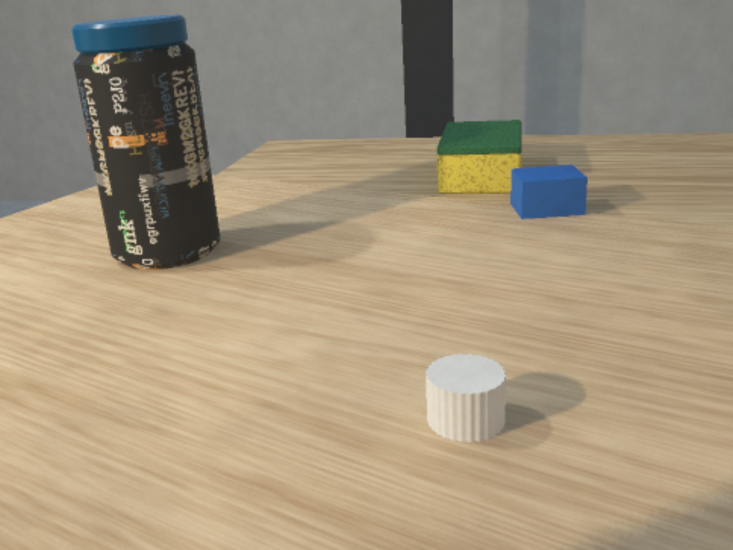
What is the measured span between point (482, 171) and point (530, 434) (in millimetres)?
300

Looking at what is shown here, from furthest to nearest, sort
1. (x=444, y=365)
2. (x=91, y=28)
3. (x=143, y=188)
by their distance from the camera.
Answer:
1. (x=143, y=188)
2. (x=91, y=28)
3. (x=444, y=365)

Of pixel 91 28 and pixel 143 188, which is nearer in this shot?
pixel 91 28

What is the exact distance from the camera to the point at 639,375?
295mm

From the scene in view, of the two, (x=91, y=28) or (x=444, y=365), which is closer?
(x=444, y=365)

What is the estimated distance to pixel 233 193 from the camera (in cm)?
57.6

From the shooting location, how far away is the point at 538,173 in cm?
48.2

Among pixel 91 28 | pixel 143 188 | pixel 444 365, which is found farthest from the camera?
pixel 143 188

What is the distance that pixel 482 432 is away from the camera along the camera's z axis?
0.851ft

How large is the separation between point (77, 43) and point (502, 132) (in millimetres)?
313

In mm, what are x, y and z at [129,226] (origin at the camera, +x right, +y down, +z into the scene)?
(-137, -28, 415)

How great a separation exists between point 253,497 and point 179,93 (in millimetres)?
246

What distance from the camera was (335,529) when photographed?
0.222m

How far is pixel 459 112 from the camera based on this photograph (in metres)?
2.772

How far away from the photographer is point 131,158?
0.398 m

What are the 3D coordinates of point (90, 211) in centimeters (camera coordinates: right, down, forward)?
(-21.4, -4.9, 55.4)

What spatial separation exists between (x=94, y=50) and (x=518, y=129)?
1.053ft

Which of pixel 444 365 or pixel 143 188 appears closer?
pixel 444 365

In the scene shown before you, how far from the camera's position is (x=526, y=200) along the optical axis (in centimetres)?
47.1

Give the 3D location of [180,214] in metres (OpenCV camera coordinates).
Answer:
(-0.107, -0.035, 0.418)

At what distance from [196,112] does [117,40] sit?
59 millimetres

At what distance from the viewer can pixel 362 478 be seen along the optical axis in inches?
9.61

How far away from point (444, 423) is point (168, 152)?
9.15 inches
